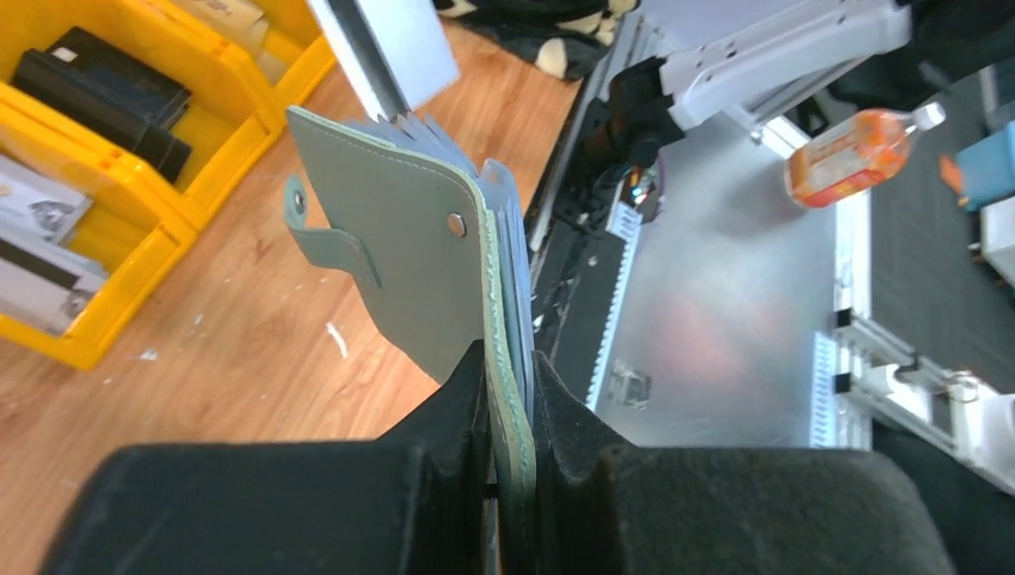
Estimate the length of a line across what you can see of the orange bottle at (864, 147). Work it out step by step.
Real size ≈ 10.0 cm
Endpoints: (850, 119), (881, 181)
Size in the image = √((881 − 850)² + (181 − 119)²) = 69 px
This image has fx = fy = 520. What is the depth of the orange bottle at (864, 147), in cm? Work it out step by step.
Distance = focal length × real size ÷ size in the image = 520 × 10.0 ÷ 69 = 75.4 cm
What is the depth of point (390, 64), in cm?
21.5
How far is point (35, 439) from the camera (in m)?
0.339
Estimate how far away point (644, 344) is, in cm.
60.0
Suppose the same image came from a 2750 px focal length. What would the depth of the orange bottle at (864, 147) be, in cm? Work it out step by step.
Distance = focal length × real size ÷ size in the image = 2750 × 10.0 ÷ 69 = 398.6 cm
